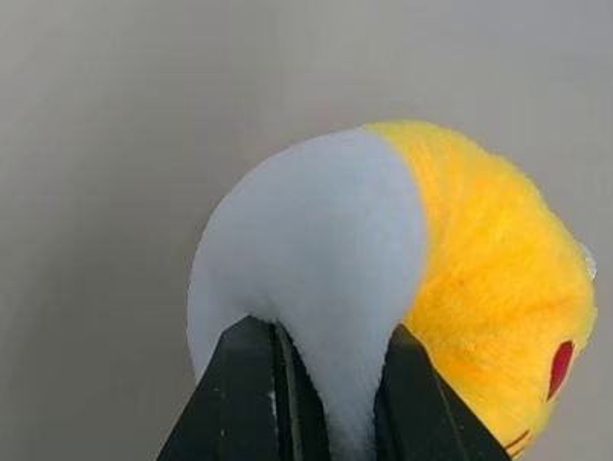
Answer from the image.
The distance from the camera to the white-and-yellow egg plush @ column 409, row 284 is eight centimetres.
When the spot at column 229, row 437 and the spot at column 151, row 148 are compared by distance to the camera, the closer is the spot at column 229, row 437.
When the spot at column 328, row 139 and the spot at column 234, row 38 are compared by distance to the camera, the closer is the spot at column 328, row 139.
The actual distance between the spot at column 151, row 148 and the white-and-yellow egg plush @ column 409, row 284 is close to nine centimetres.
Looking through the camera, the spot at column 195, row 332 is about ten centimetres away.
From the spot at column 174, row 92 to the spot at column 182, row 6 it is three centimetres.
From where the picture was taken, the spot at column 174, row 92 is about sixteen centimetres away.
